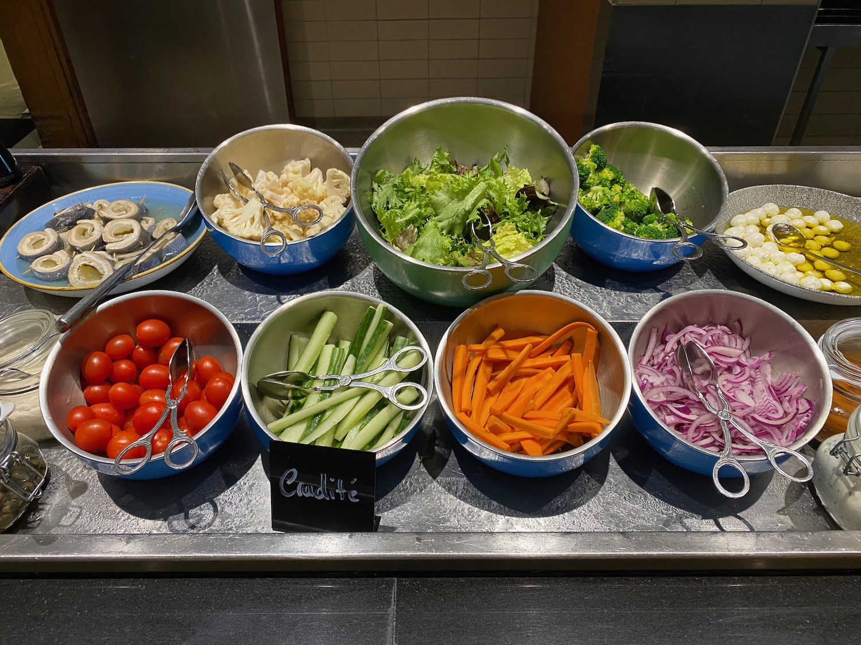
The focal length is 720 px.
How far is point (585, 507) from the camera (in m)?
0.79
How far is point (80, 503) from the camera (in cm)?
78.9
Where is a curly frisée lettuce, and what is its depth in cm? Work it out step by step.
Position in the image: (460, 203)
Opposite edges: (372, 206), (554, 210)
Size in the image = sqrt((554 - 372)^2 + (210 - 206)^2) = 182 px
Real size ≈ 23.5 cm
Depth = focal length * real size / size in the image = 720 * 23.5 / 182 = 93.0 cm
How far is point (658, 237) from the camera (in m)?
0.94
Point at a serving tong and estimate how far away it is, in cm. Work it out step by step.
Position in the image: (299, 381)
Opposite edges: (258, 386), (421, 386)
Size in the image = 421 - 258 = 163 px
Real size ≈ 17.9 cm
Depth = focal length * real size / size in the image = 720 * 17.9 / 163 = 79.1 cm
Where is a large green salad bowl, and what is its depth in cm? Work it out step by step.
Position in the image: (468, 149)
Opposite edges: (364, 242), (557, 133)
Size in the image = sqrt((557 - 364)^2 + (242 - 133)^2) = 222 px
Real size ≈ 29.7 cm
Depth = focal length * real size / size in the image = 720 * 29.7 / 222 = 96.3 cm
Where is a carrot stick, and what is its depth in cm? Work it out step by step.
Position in the image: (558, 337)
Opposite edges: (530, 354), (587, 323)
Size in the image = sqrt((587 - 530)^2 + (354 - 323)^2) = 65 px
Real size ≈ 7.8 cm
Depth = focal length * real size / size in the image = 720 * 7.8 / 65 = 86.4 cm
